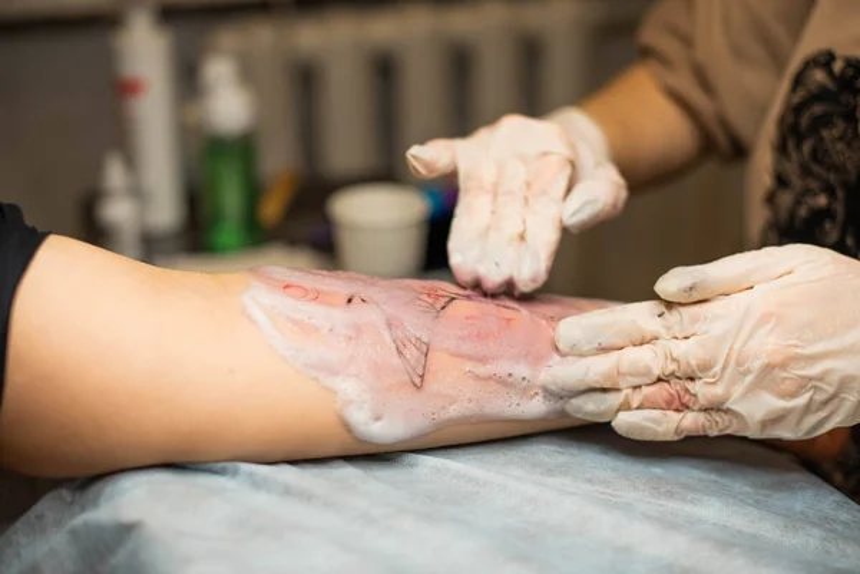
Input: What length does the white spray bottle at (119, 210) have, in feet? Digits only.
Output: 0.3
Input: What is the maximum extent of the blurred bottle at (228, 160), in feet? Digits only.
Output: 0.6
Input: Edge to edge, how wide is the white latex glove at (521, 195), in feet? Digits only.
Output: 0.3
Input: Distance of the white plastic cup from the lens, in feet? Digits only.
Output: 4.2
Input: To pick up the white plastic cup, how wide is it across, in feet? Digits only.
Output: 0.3
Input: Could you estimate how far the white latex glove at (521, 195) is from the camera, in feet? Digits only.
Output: 3.3
